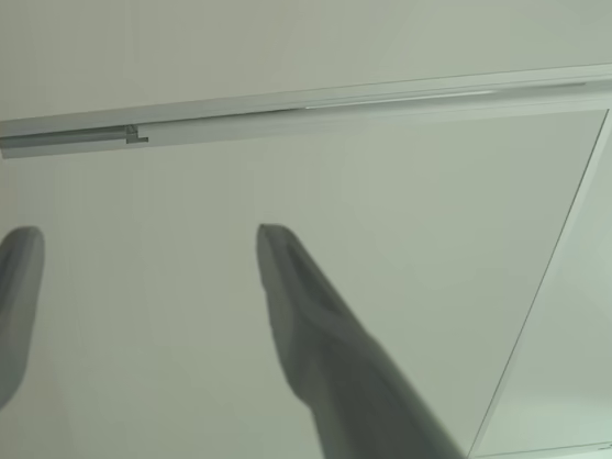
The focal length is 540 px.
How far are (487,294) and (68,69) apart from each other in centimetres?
89.8

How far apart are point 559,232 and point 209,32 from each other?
0.744m

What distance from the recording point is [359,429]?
2.84 inches

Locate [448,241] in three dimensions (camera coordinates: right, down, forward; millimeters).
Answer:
(249, 20, 1082)

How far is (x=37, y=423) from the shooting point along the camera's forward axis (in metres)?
0.488

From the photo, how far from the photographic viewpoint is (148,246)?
93.5 centimetres

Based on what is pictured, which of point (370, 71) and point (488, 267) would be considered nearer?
point (370, 71)

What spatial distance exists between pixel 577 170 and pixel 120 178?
2.546 feet

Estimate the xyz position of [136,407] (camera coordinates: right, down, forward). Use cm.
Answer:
(-37.2, 40.4, 118.0)

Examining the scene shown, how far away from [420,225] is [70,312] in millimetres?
663

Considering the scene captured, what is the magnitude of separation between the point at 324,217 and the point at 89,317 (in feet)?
1.582

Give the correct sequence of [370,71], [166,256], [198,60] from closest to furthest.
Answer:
[198,60], [370,71], [166,256]

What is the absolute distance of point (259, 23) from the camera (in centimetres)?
75.5

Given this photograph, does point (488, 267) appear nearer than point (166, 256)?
No

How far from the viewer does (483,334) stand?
1.259 metres

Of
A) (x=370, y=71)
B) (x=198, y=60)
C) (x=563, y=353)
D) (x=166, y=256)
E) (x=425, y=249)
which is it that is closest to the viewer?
(x=198, y=60)

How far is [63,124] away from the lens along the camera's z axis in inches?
29.89

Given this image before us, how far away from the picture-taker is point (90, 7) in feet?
2.185

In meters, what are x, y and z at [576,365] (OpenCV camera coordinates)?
(0.576, 0.296, 1.380)

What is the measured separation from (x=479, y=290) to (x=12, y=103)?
0.927m

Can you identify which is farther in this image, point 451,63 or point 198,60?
point 451,63

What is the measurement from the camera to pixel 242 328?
1117 millimetres

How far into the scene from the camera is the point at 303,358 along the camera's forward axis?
8.5 cm
